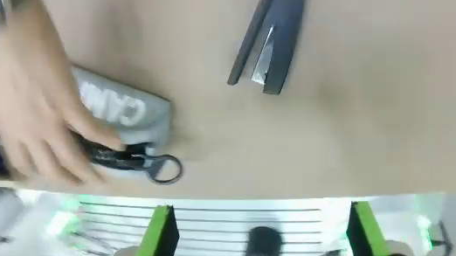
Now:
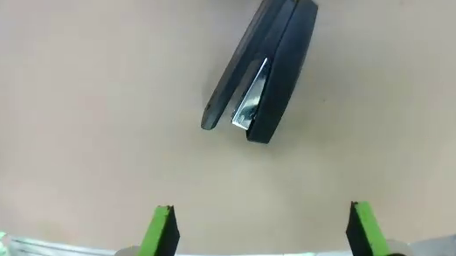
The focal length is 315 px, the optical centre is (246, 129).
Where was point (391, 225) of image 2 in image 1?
[405, 174]
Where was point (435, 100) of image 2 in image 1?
[427, 54]
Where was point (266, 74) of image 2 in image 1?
[272, 41]
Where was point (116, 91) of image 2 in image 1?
[167, 64]
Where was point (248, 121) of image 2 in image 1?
[263, 77]
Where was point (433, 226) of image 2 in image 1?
[448, 178]
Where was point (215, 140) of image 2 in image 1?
[244, 97]
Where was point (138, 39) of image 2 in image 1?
[180, 24]
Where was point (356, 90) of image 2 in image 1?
[352, 49]
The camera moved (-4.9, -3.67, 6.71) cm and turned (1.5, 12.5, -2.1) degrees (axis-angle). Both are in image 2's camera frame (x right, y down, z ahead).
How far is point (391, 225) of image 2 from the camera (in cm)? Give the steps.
Match in image 1: (405, 174)
Lens distortion: too large to triangulate
Estimated depth ≈ 31.1 cm
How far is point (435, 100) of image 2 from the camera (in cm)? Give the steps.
Match in image 1: (427, 54)
Lens distortion: too large to triangulate
Estimated depth ≈ 25.2 cm
